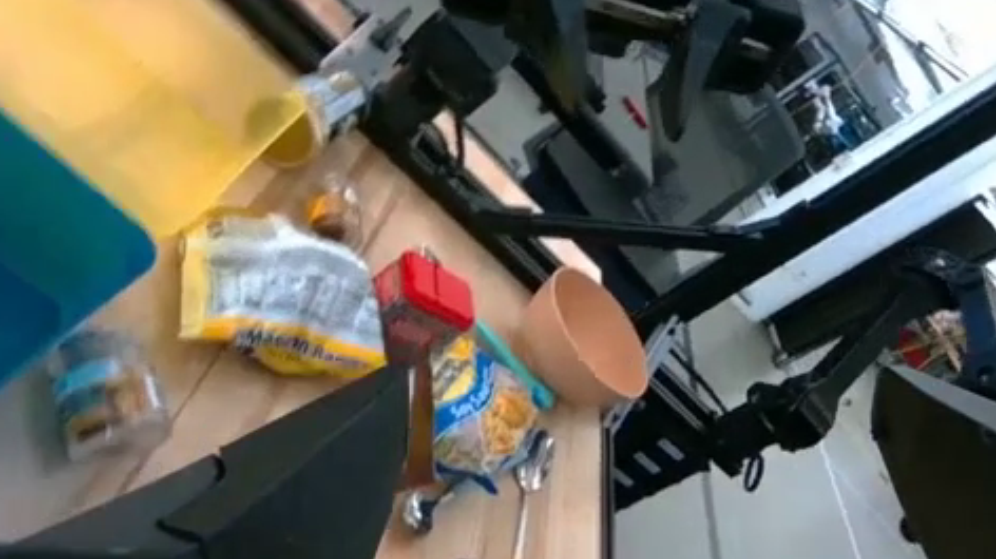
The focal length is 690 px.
<question>Which is farther out, the ramen packet seen at <486, 412> or the spice jar seen at <106, 391>?</question>
<answer>ramen packet</answer>
<question>So how far is the spice jar seen at <106, 391> from the ramen packet seen at <486, 412> in centimeters?</question>
<answer>25.7</answer>
